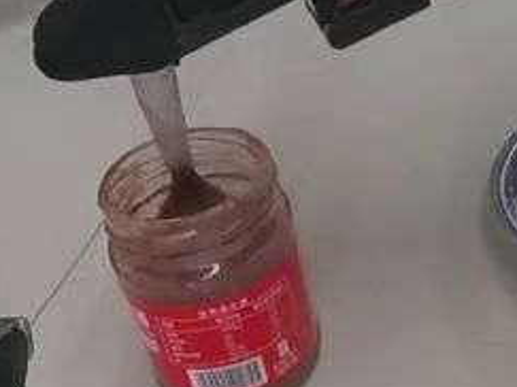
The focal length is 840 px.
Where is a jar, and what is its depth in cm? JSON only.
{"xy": [213, 279], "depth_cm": 23.4}
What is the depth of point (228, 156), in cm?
24.7
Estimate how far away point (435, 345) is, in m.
0.279
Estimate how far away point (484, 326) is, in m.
0.280
